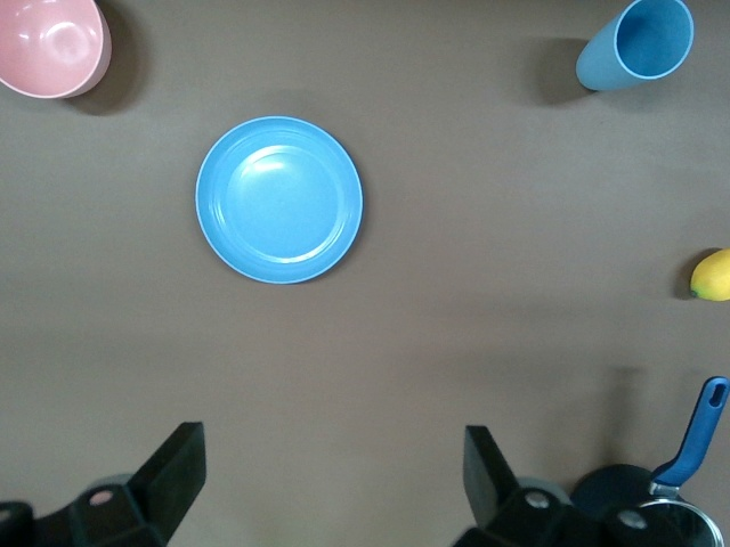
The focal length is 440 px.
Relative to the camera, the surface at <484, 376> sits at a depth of 59.6 cm.
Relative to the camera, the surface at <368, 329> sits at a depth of 58.1 cm.
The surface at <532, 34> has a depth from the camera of 52.1 cm.
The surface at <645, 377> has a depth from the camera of 60.3 cm.
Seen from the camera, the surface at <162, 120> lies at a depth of 52.9 cm.
